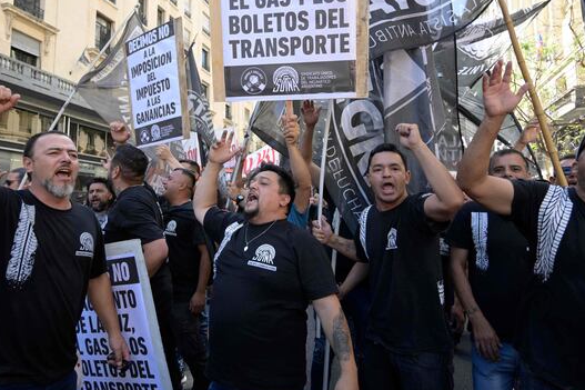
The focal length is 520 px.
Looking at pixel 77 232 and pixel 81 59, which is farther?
pixel 81 59

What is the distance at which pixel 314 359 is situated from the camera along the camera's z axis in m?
3.84

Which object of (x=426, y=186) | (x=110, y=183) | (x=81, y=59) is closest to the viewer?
(x=426, y=186)

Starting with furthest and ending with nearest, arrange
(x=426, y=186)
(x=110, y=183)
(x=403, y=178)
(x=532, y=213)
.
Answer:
(x=110, y=183)
(x=426, y=186)
(x=403, y=178)
(x=532, y=213)

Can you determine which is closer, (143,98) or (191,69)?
(143,98)

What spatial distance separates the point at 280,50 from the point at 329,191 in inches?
51.4

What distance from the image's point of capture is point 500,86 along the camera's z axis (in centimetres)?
233

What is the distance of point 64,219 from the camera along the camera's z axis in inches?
100

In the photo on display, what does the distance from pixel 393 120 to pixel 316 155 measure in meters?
1.29

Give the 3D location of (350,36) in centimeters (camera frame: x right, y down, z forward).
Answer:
(38, -104, 334)

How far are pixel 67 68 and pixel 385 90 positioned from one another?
19483 mm

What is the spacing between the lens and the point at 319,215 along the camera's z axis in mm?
3296

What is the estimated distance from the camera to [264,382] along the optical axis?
2.39 meters

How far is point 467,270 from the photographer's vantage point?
3.51 m

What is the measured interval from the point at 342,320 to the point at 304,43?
1.86m

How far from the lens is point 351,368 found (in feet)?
7.75

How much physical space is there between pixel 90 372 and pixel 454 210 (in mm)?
2593

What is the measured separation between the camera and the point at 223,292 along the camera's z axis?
258cm

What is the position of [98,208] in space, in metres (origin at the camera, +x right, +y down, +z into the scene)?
(-1.94, 0.13, 5.15)

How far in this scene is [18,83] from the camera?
56.4 ft

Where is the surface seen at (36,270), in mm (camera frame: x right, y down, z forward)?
(-1171, 343, 2355)

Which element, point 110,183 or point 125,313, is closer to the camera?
point 125,313

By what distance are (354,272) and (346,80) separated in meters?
1.27
